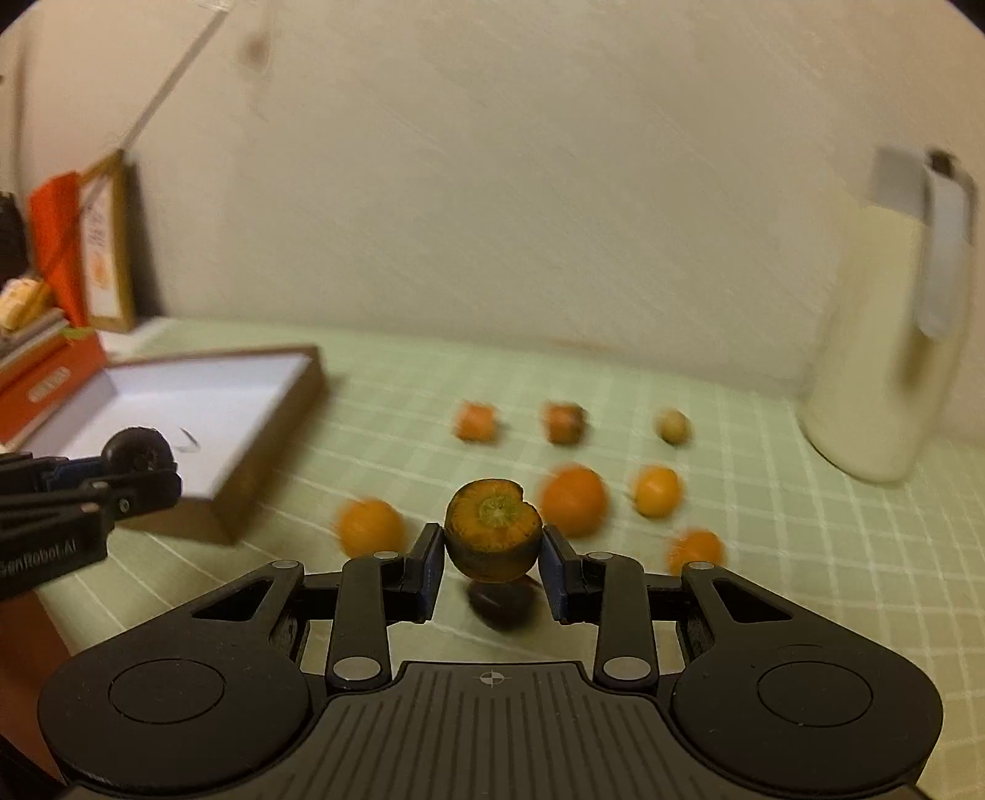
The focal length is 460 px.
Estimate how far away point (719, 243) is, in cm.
37.4
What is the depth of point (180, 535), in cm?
26.3
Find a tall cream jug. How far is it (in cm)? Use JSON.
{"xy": [877, 365], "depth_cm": 25.4}
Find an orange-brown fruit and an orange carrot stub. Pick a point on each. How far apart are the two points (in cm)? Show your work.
Orange-brown fruit: pixel (490, 528), depth ≈ 13.4 cm
Orange carrot stub: pixel (477, 418), depth ≈ 34.5 cm
Offset across the image ≈ 3.8 cm
Depth offset = 34.5 − 13.4 = 21.1 cm
Total distance = √(offset across the image² + depth offset²) = √(3.8² + 21.1²) = 21.4 cm
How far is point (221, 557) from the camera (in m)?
0.257
